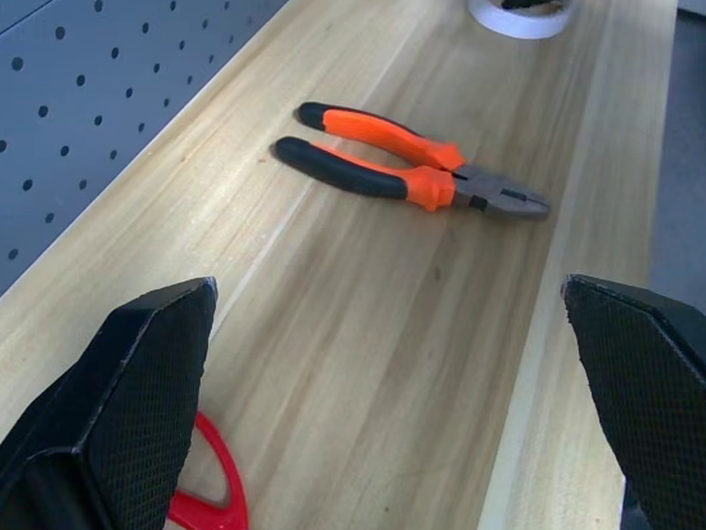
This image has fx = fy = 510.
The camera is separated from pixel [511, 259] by 11 inches.
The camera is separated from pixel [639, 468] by 3 inches.
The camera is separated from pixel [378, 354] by 10 inches.
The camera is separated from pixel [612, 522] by 9 inches.
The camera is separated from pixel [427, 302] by 11 inches.
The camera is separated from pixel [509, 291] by 11 inches.
